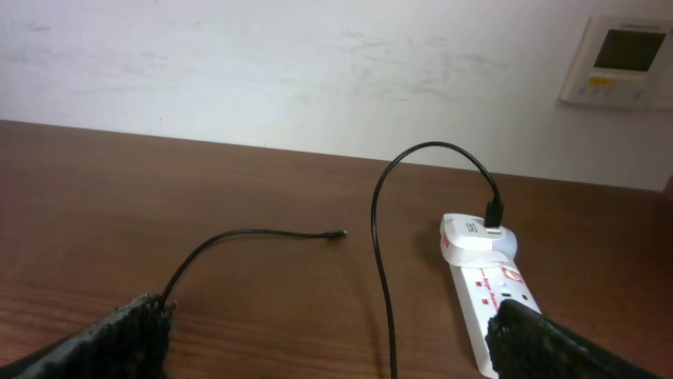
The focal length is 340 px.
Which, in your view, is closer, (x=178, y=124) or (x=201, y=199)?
(x=201, y=199)

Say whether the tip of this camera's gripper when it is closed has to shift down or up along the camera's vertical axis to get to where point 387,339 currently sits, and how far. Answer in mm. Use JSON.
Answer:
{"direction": "down", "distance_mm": 93}

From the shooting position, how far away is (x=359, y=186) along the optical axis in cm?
52.7

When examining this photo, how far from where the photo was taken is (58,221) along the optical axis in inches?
15.54

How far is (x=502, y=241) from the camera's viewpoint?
0.33 meters

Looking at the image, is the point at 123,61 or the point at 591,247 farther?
the point at 123,61

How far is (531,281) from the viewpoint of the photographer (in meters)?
0.37

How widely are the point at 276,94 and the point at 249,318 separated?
1.299ft

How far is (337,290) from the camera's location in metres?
0.34

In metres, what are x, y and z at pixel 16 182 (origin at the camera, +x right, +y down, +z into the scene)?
(-0.433, -0.008, 0.461)

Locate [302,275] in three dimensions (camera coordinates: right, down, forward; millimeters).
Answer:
(-32, 89, 349)

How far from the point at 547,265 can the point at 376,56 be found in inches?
14.84

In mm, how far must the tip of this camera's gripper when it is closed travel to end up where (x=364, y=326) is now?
223

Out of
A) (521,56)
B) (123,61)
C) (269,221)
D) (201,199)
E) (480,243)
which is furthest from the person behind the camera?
(123,61)

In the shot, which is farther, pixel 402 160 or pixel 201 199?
pixel 402 160

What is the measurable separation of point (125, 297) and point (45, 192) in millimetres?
258

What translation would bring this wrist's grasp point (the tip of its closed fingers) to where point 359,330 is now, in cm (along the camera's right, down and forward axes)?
(2.2, 8.7, 20.0)

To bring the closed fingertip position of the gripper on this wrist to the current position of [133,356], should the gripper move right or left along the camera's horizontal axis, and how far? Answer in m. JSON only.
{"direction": "left", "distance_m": 0.047}

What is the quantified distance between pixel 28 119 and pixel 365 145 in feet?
2.12

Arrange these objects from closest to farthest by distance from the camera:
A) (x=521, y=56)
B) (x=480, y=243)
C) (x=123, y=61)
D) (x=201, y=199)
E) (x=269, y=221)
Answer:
1. (x=480, y=243)
2. (x=269, y=221)
3. (x=201, y=199)
4. (x=521, y=56)
5. (x=123, y=61)

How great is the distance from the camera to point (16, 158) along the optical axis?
1.712 ft

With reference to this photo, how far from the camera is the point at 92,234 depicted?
0.38 m

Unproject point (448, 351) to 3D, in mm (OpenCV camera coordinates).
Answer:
(96, 136, 284)

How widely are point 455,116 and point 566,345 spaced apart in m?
0.55

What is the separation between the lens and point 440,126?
58.2 centimetres

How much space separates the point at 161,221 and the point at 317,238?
189 mm

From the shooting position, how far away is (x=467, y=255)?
0.33 metres
